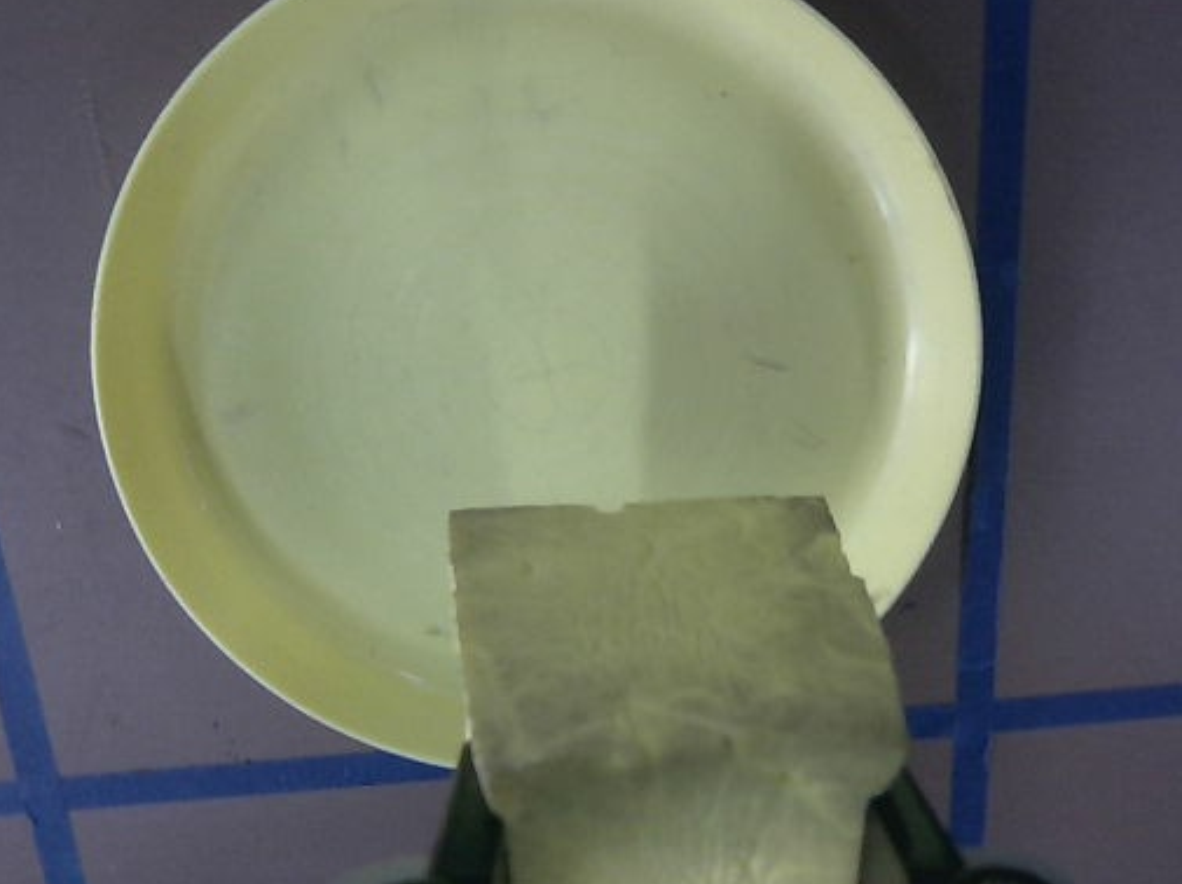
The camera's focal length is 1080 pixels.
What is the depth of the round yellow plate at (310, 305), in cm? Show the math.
Physical size ≈ 18.3 cm
Opposite edges: (108, 465), (939, 168)
Size in pixels = √((939 - 108)² + (465 - 168)²) = 882 px
Depth = focal length · physical size / size in pixels = 1080 · 18.3 / 882 = 22.4 cm
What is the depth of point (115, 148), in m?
0.224
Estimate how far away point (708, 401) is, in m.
0.247
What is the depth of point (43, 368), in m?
0.238
